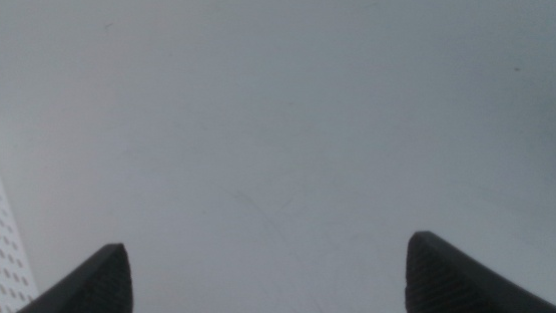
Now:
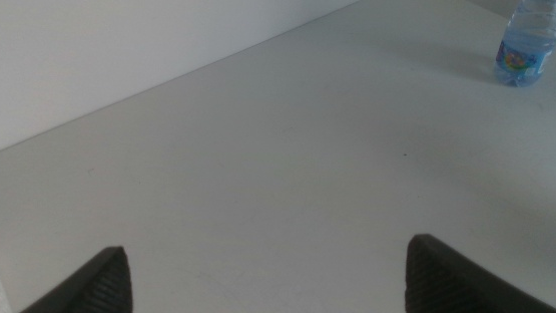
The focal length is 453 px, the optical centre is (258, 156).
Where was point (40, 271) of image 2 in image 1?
[49, 159]
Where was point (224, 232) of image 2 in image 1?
[279, 144]
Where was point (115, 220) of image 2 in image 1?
[142, 105]
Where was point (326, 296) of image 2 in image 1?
[398, 249]
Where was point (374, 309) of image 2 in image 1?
hidden
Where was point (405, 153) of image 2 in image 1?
[524, 69]
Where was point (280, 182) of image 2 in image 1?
[355, 85]
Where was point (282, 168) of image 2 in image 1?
[359, 65]
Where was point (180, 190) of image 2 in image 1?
[226, 76]
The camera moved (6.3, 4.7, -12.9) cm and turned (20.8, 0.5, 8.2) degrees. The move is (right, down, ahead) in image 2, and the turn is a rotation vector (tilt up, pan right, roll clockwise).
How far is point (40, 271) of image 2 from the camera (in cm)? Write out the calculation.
In image 1: (49, 159)
Lens distortion: small
With the camera's turn undone = (49, 159) rotated by (-20.8, -0.5, -8.2) degrees = (41, 366)
Shift in y = 366 - 271 = 95 px
Pixels from centre = 366 - 156 = 210 px
Depth = (focal length * move down - pixels from centre * move ahead) / shift = (453 * 4.7 - 210 * (-12.9)) / 95 = (2129.1 - (-2709)) / 95 = 4838.1 / 95 = 50.9 cm
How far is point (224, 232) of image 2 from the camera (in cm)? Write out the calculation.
In image 1: (279, 144)
Lens distortion: small
With the camera's turn undone = (279, 144) rotated by (-20.8, -0.5, -8.2) degrees = (286, 311)
Shift in y = 311 - 232 = 79 px
Pixels from centre = 311 - 156 = 155 px
Depth = (focal length * move down - pixels from centre * move ahead) / shift = (453 * 4.7 - 155 * (-12.9)) / 79 = (2129.1 - (-1999.5)) / 79 = 4128.6 / 79 = 52.3 cm
